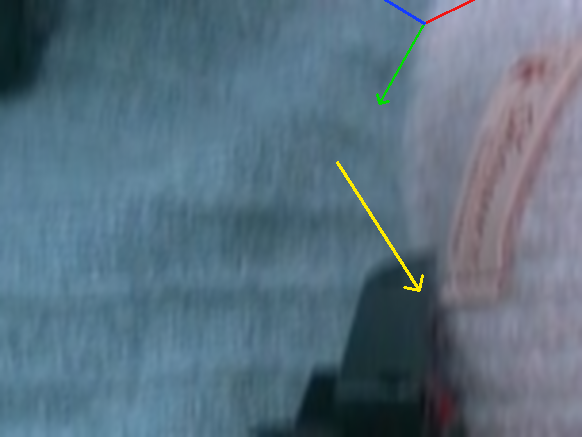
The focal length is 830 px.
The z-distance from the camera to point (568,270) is 82 mm.
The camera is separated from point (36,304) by 128 mm.
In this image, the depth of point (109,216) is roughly 131 mm.
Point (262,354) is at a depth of 128 mm.
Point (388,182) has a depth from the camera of 138 mm.
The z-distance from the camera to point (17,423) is 123 mm.
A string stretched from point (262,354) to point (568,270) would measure 58 mm.
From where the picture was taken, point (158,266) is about 131 mm away.
